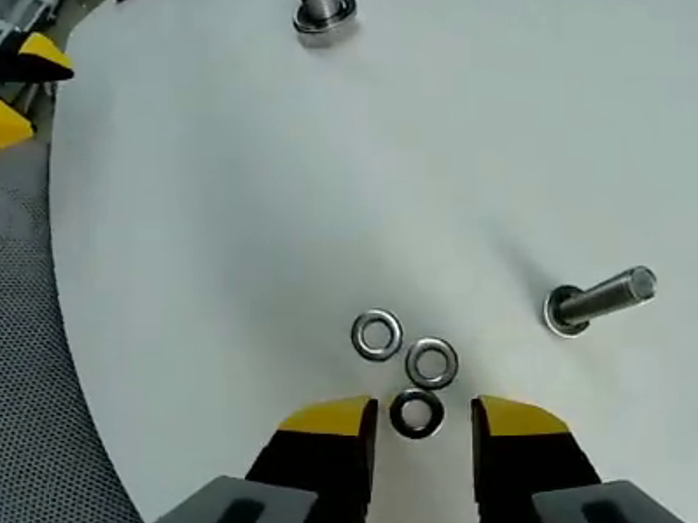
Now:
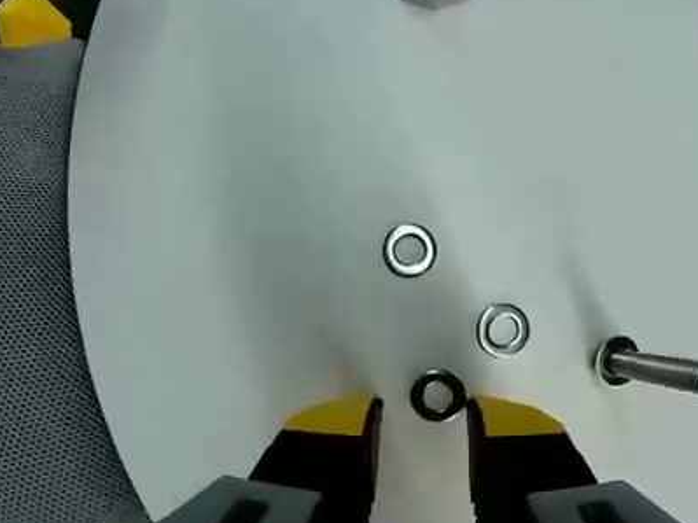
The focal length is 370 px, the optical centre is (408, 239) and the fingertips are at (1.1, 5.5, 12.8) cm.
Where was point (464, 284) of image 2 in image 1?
[408, 283]
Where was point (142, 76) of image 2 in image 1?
[104, 163]
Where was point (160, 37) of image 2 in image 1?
[112, 126]
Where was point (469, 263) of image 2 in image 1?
[409, 261]
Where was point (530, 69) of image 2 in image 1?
[427, 75]
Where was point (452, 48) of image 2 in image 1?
[355, 77]
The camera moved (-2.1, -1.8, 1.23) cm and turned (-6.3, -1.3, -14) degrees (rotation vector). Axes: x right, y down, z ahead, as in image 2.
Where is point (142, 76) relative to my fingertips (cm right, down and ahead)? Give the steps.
In image 1: (104, 163)
Lens distortion: significant, but it mostly cancels in the depth
With the camera's turn undone = (104, 163) rotated by (6.3, 1.3, 14) degrees = (139, 49)
Disparity in y = 49 - 76 = -27 px
Pixels from centre = 49 - 239 = -190 px
Depth = (focal length × move down - pixels from centre × move ahead) / disparity = (370 × (-1.8) - (-190) × 1.23) / (-27) = (-666 - (-233.7)) / (-27) = -432.3 / (-27) = 16.0 cm
Right of the camera ≈ -15.6 cm
Down from the camera ≈ -9.6 cm
From the fingertips = (right, down, depth) - fingertips = (-15.6, -9.6, 16.0) - (1.1, 5.5, 12.8) = (-16.7, -15.1, 3.2) cm
Between the fingers? no
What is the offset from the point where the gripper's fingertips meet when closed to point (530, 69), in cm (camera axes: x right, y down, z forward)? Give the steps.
In image 1: (427, 75)
Lens distortion: too large to triangulate
Depth ≈ 15.2 cm
Right of the camera ≈ 5.7 cm
Down from the camera ≈ -7.9 cm
From the fingertips = (right, down, depth) - fingertips = (5.7, -7.9, 15.2) - (1.1, 5.5, 12.8) = (4.6, -13.4, 2.4) cm
Between the fingers? no
